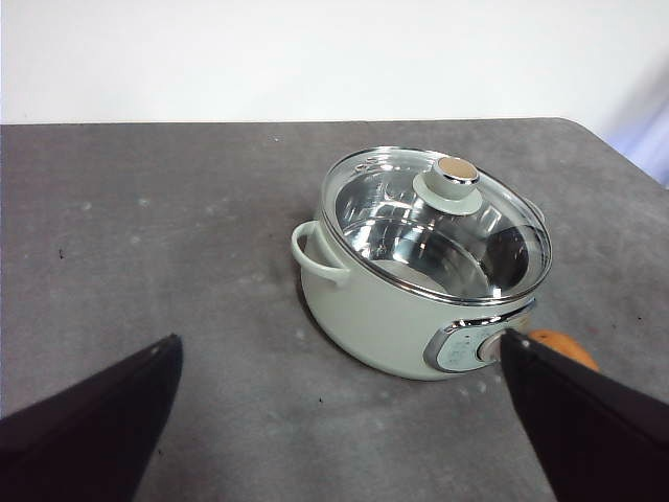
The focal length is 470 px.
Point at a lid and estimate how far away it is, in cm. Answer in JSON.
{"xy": [433, 250], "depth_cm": 57.4}
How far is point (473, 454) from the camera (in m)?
0.447
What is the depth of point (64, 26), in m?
0.610
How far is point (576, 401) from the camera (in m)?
0.098
